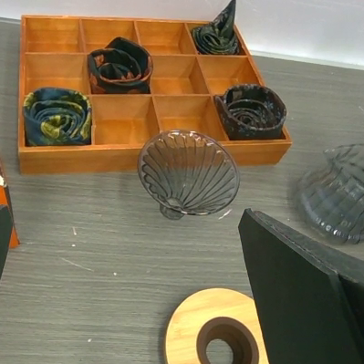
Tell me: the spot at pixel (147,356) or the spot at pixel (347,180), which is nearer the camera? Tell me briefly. The spot at pixel (147,356) is closer to the camera.
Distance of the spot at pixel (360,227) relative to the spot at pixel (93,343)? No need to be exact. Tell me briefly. Close to 341 mm.
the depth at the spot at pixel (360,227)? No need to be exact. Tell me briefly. That's 507 mm.
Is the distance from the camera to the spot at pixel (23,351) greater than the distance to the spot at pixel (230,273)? No.
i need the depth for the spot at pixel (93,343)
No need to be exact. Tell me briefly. Somewhere near 380 mm.
